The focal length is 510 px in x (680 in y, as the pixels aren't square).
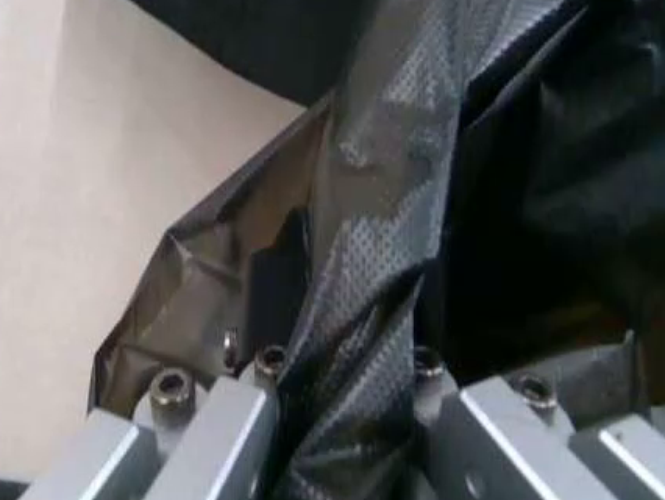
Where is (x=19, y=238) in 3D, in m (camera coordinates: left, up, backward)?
(0.207, 0.006, -0.311)

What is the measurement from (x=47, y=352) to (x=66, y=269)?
0.06 m

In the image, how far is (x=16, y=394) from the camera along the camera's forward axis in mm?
369

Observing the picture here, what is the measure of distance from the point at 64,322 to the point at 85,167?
3.99 inches

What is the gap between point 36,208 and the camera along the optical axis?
30.6cm

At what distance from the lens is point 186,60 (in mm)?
299

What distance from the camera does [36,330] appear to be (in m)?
0.35

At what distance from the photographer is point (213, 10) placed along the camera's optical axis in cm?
22.3

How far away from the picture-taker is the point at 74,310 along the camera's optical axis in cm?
35.1

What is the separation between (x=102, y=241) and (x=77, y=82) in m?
0.09

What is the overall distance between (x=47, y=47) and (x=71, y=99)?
0.085ft

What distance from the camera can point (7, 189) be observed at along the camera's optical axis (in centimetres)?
29.4

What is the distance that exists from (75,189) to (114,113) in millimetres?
48

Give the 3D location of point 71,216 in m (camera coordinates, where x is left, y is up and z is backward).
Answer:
(0.173, 0.016, -0.317)

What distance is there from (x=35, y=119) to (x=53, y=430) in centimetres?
21.6

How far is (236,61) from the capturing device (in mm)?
229

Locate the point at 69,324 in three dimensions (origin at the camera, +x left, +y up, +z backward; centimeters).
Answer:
(19.5, -4.2, -35.6)

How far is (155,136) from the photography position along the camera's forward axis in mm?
312
